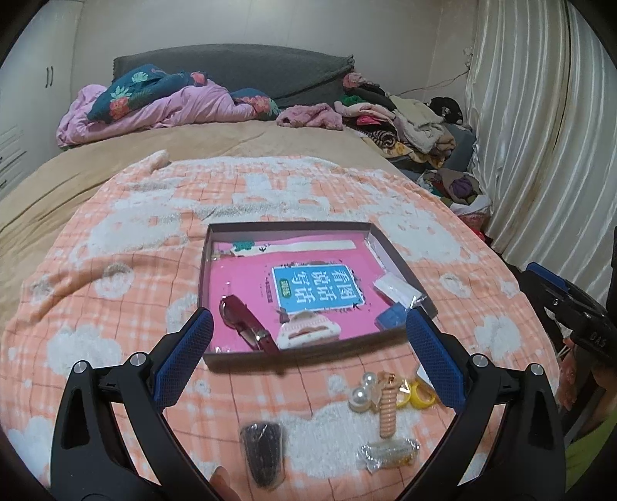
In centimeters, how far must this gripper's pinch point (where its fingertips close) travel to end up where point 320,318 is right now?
14.8

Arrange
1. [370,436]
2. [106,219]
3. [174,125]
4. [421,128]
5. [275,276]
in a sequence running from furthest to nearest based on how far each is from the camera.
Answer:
[421,128], [174,125], [106,219], [275,276], [370,436]

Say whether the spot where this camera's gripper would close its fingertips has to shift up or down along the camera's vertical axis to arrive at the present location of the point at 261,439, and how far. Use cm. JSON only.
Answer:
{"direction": "down", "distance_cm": 13.8}

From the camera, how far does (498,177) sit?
4.266ft

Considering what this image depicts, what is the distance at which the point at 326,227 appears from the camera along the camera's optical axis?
43.1 cm

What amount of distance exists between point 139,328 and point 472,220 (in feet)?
5.551

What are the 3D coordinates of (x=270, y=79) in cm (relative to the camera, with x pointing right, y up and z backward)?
(-30.1, 135.2, -157.4)

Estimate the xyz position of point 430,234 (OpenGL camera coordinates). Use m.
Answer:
(0.301, 0.027, -0.529)

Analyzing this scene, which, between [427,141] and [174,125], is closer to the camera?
[174,125]

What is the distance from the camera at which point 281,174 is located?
65.7 cm

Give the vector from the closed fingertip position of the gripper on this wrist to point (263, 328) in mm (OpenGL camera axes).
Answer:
(-44, -48, -94)

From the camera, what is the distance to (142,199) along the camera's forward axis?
0.448 m

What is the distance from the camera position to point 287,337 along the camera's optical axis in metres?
0.242

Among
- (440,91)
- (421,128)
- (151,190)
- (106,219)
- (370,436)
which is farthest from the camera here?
(440,91)

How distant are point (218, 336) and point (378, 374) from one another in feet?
0.633

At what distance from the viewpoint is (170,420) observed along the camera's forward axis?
0.158 m

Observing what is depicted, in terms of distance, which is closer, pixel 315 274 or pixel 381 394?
pixel 381 394

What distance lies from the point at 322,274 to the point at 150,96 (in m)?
1.418

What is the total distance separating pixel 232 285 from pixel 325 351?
156mm

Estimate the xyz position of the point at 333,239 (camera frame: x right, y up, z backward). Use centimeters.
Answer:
(4.7, 1.2, -43.9)

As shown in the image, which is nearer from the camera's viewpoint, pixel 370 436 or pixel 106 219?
pixel 370 436

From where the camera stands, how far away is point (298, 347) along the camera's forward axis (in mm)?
224

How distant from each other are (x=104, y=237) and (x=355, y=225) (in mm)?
497

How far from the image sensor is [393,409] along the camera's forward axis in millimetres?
198

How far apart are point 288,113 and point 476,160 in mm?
1517

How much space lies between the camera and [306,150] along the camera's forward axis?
36.08 inches

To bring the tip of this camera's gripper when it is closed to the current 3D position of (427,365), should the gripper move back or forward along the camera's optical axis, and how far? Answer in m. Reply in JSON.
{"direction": "back", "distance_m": 0.049}
